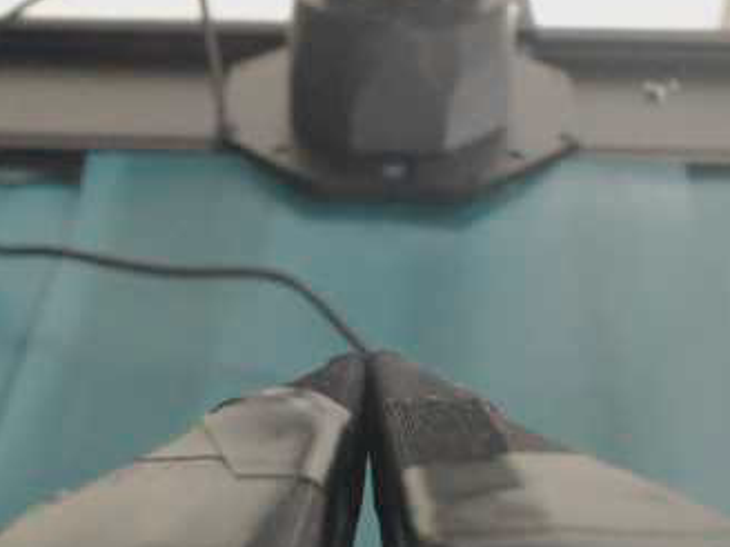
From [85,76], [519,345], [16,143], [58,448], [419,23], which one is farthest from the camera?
[85,76]

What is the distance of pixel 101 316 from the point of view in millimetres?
666

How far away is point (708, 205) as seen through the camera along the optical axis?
2.486ft

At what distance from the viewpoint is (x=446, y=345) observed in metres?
0.648

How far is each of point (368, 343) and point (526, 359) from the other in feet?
0.237

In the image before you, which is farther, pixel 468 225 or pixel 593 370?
pixel 468 225

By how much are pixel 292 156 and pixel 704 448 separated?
0.289 m

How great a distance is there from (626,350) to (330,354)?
135 mm

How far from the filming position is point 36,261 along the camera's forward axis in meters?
0.707

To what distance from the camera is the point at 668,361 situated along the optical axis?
63.9 centimetres

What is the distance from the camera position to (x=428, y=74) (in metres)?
0.740

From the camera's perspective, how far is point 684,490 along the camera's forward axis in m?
0.566

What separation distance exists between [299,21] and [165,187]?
0.376 ft

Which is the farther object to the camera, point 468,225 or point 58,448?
point 468,225

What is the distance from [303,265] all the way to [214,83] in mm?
188

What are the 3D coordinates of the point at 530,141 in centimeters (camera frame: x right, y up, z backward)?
(9.2, 7.3, -78.8)

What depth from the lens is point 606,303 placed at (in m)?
0.678

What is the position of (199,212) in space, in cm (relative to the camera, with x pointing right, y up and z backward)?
(-8.7, 3.2, -74.8)

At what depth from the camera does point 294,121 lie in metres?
0.791

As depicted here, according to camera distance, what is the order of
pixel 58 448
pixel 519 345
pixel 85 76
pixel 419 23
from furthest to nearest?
pixel 85 76, pixel 419 23, pixel 519 345, pixel 58 448

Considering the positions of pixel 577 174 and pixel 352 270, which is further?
pixel 577 174

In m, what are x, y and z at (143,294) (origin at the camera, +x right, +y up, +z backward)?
(-0.106, -0.010, -0.683)

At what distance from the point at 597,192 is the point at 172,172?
0.233 metres
